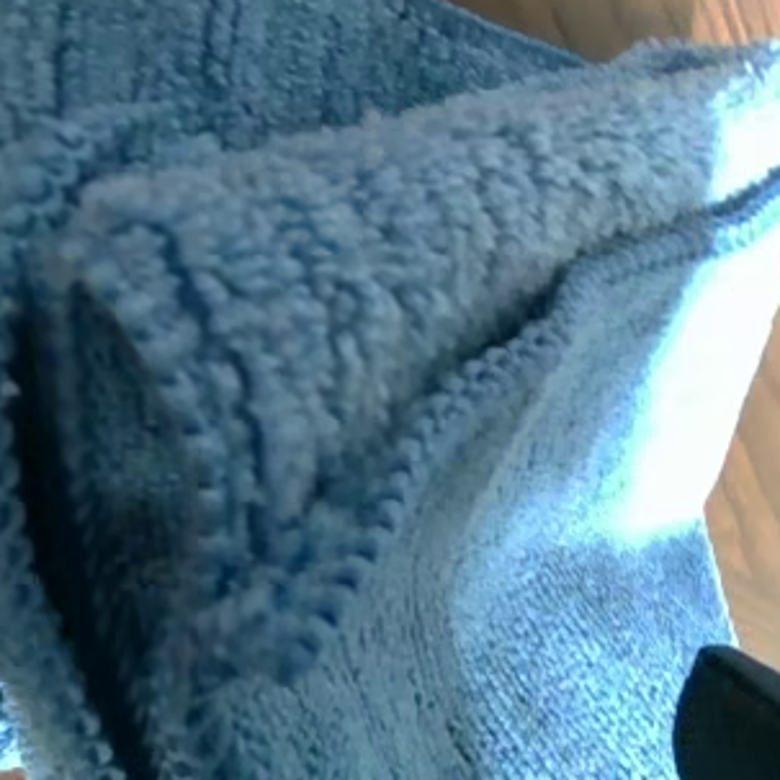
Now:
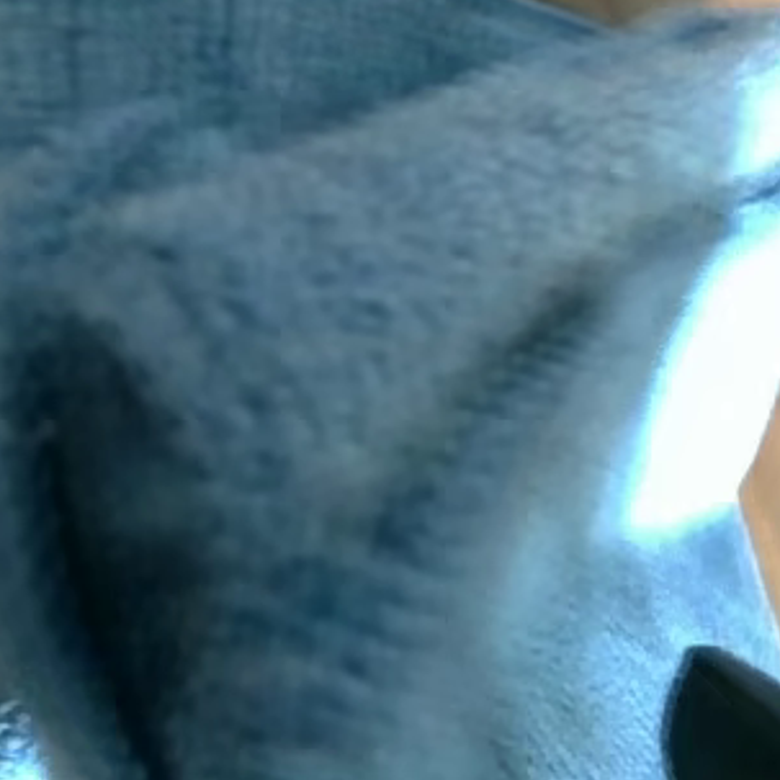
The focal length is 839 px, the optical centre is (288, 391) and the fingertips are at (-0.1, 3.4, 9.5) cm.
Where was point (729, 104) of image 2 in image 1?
[701, 132]
